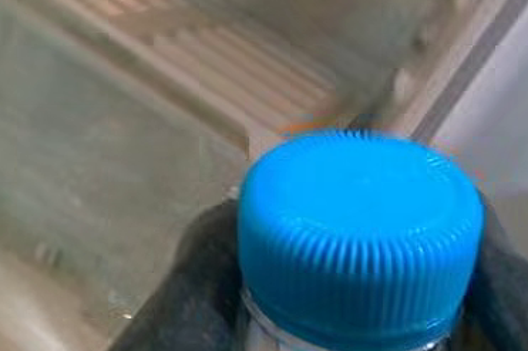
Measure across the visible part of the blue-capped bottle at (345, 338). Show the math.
Real size ~ 2.5 cm
Endpoints: (247, 338), (446, 340)
Size in the image = sqrt((446 - 247)**2 + (340 - 338)**2) = 199 px
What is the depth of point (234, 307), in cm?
6.9
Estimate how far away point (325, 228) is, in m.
0.063
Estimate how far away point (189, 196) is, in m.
0.415
